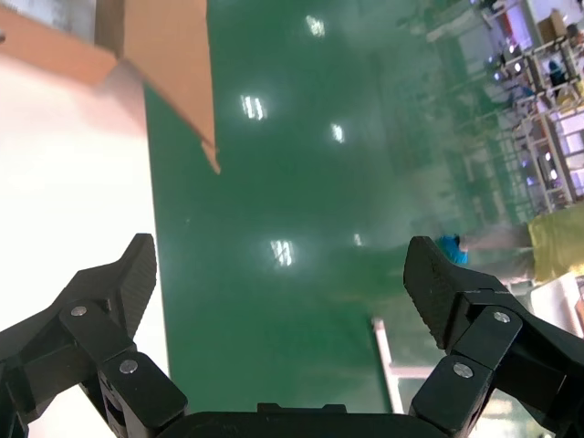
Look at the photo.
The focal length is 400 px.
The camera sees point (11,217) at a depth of 28.7 centimeters.
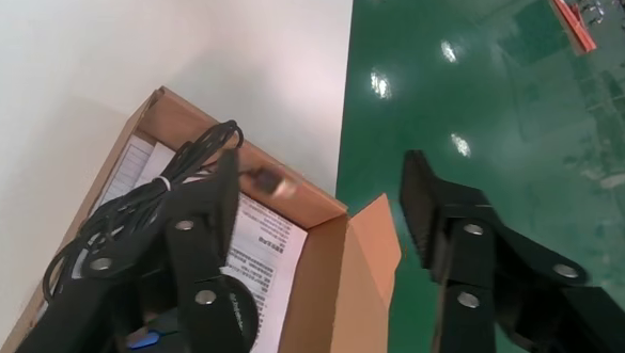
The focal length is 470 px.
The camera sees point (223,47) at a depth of 41.5 centimeters.
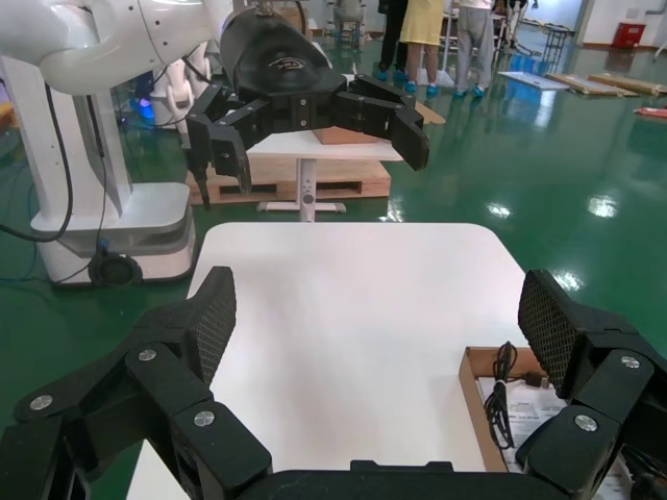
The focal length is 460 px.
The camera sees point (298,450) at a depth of 52.5 centimeters.
